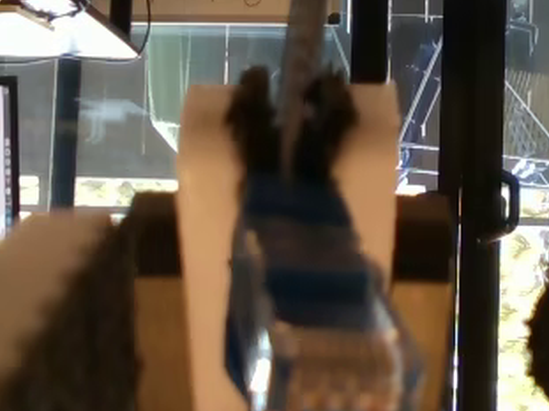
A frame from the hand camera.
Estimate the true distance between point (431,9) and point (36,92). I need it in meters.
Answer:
It comes to 1.04 m.
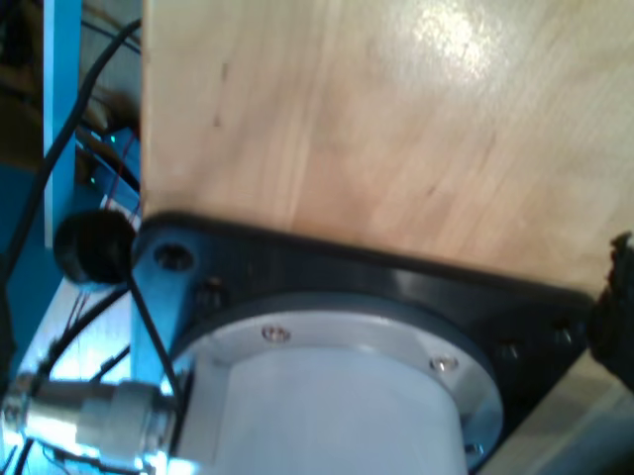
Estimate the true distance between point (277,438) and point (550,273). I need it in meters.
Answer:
It comes to 0.09 m.
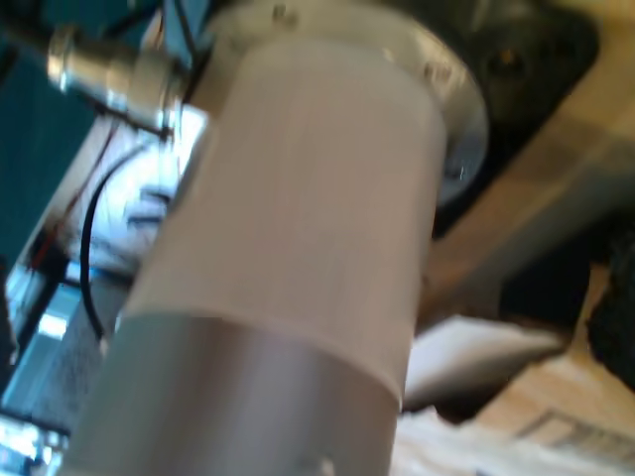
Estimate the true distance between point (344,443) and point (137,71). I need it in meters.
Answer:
It comes to 0.14 m.
